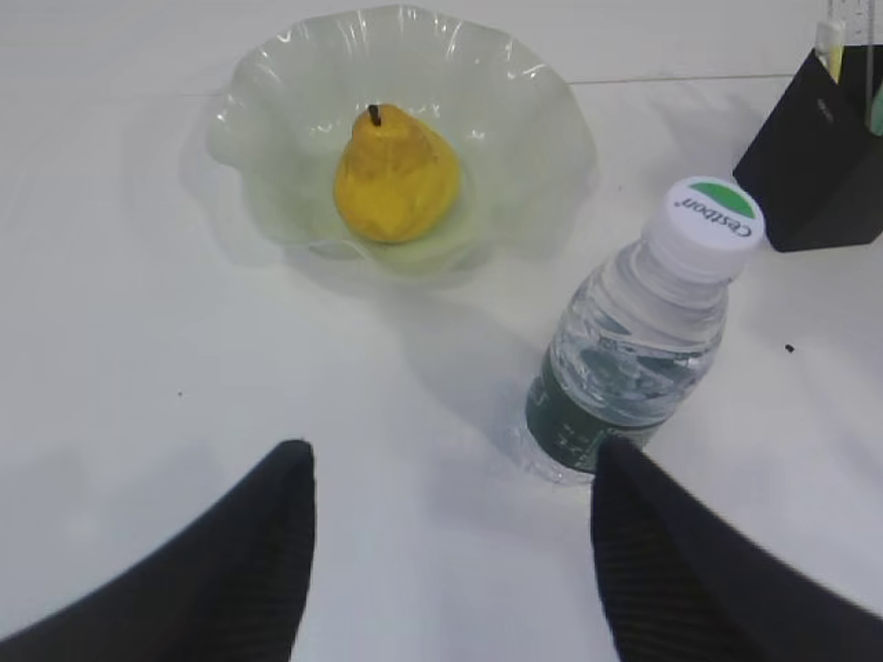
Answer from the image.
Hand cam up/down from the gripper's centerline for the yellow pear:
up
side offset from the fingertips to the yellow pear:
2.8 centimetres left
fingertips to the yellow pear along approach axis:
26.2 centimetres
